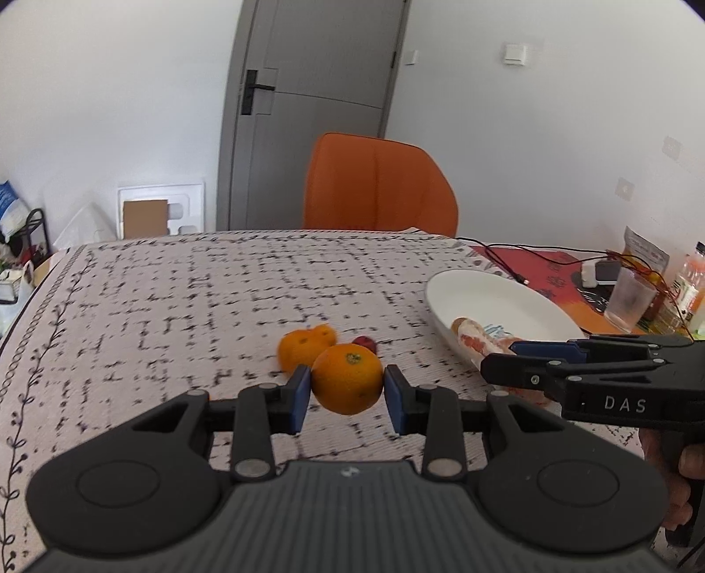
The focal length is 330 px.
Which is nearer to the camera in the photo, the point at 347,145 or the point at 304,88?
the point at 347,145

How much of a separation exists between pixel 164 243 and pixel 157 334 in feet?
0.700

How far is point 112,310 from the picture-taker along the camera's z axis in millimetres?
271

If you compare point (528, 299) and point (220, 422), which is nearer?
point (220, 422)

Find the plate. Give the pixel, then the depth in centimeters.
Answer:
[529, 295], 39.1 centimeters

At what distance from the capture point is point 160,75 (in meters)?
1.089

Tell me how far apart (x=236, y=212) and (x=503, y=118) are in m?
1.329

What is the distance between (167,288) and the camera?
32.2 cm

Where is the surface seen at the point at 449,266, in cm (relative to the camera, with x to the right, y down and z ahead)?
(15.8, -4.3, 50.3)

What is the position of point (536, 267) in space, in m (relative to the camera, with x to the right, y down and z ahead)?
(0.401, -0.058, 0.624)

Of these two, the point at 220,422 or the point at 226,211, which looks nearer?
the point at 220,422

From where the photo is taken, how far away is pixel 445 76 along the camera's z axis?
1208mm

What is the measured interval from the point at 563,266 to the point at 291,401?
0.806m

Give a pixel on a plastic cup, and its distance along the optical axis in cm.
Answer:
[630, 304], 42.5 cm

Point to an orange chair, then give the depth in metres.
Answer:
(379, 185), 0.859 metres

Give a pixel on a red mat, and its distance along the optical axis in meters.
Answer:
[538,265], 0.641 meters

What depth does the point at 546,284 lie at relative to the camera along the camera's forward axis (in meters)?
0.549

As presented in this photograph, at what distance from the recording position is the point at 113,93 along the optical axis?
1.020 metres

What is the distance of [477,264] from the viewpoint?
1.723 feet

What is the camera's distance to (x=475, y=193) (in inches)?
46.48

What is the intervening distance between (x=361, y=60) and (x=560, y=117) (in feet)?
3.688
